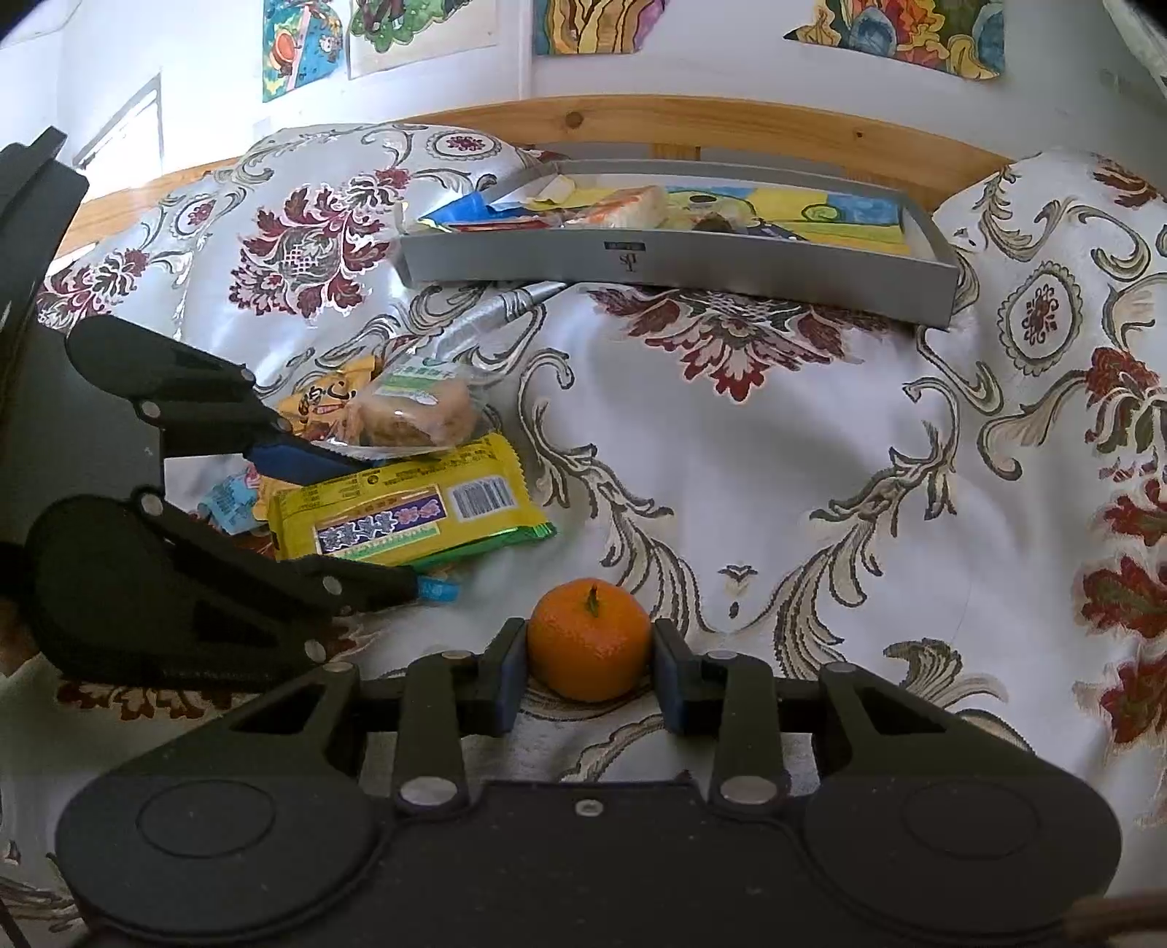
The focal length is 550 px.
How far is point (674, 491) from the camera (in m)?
0.213
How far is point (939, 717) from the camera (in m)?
0.065
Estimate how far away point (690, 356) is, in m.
0.239
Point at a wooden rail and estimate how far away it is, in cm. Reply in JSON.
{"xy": [729, 117], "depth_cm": 40.7}
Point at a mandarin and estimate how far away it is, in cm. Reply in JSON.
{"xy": [587, 639], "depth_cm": 12.7}
